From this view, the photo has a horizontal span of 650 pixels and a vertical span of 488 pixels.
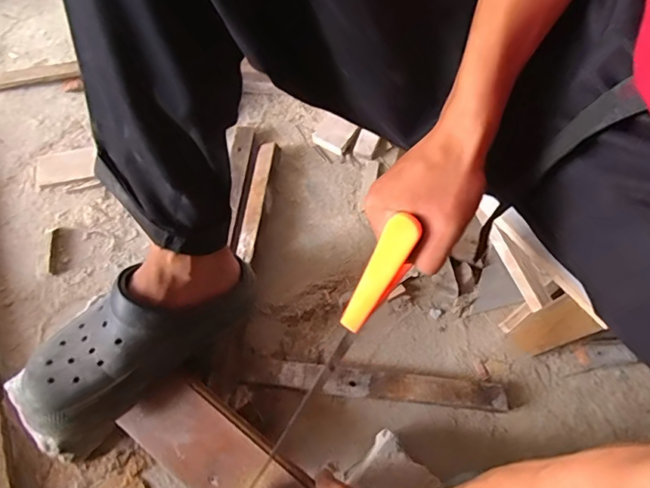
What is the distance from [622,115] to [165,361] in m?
0.47

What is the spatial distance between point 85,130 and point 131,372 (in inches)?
18.85

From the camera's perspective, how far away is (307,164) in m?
0.75

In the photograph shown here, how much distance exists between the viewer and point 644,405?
0.60m

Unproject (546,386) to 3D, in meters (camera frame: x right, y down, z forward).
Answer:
(0.291, 0.187, 0.612)

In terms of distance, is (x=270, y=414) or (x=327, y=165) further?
(x=327, y=165)

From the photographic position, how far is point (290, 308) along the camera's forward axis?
644 millimetres

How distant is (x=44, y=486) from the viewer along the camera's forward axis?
557 millimetres

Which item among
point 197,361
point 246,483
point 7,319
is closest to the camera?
point 246,483

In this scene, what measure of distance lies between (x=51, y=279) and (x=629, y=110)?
70.2 centimetres

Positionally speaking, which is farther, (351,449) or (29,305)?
(29,305)

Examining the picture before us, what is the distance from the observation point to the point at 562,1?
305 mm

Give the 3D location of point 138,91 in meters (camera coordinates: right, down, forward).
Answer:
(-0.140, -0.115, 0.346)

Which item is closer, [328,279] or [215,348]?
[215,348]

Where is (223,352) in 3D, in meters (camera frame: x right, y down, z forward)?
(-0.126, 0.134, 0.575)

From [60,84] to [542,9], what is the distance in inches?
30.92

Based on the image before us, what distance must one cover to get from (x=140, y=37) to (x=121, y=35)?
0.01 metres

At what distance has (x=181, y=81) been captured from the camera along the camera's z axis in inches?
14.07

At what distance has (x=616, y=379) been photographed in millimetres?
615

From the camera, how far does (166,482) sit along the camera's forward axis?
0.56m

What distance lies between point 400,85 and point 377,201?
0.10 m

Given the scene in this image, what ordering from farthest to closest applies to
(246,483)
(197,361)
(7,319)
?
(7,319) > (197,361) > (246,483)

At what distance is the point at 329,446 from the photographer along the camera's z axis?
0.57 metres
